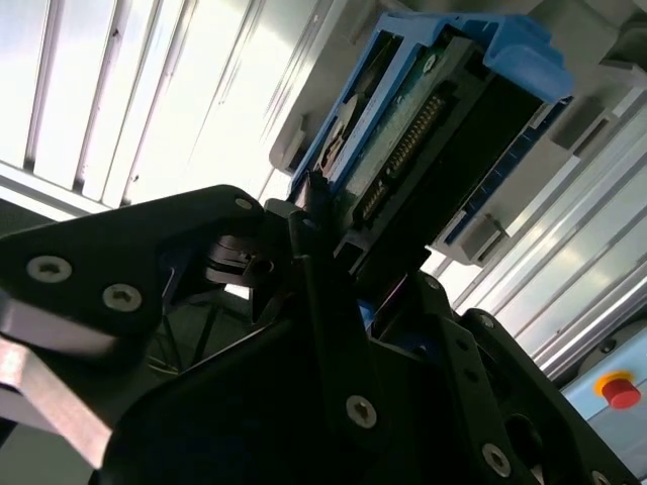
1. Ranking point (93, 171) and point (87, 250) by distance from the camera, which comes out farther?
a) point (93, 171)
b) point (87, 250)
a)
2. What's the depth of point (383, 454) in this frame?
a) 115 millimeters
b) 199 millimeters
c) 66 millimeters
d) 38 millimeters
c)
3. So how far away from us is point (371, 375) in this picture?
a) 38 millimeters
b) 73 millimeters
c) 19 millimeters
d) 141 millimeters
b)
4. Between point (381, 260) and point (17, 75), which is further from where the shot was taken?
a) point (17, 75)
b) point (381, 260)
a)
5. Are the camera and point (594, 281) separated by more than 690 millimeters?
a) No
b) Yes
a)
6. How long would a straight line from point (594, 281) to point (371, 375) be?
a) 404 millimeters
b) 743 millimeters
a)
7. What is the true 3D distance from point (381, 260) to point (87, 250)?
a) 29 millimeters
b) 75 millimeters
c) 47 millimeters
b)
